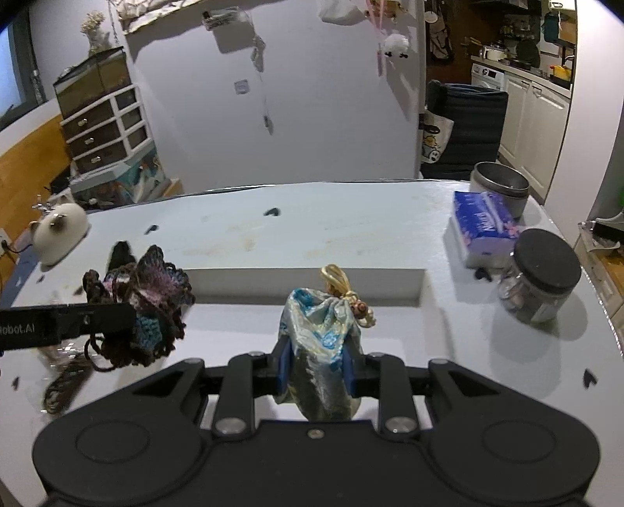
> The jar @ (544,281) or the surface at (503,100): which one is farther away from the camera?
Ranking the jar @ (544,281) and the surface at (503,100) by depth, the farther comes out as the surface at (503,100).
> From the camera, how far is the surface at (173,330)?
As far as I can tell, the surface at (173,330) is 18.2 cm from the camera.
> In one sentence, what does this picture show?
It shows a black robotic gripper holding a shiny, gold-tied pouch above a cluttered white table in a home.
> How much distance separates the camera from the tabletop @ (351,230)?
Along the camera's viewing axis, the tabletop @ (351,230) is 44.0 cm out.
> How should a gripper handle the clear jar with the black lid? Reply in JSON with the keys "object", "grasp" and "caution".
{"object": "clear jar with black lid", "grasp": "close the jaws around the sides of the body and keep the jar upright", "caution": "use moderate force in case it is glass, and don't lift it by the lid, which may be loose"}
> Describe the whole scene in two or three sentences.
A black gripper holds a shiny, iridescent pouch with a gold tie over a white table, with a shallow white tray or box behind it. Around it on the table are a dark, ruffled item, a purple and white packet and a clear jar with a black lid. In the background are a pale wall, a small set of dark-fronted drawers and a kitchen area with white cabinets.
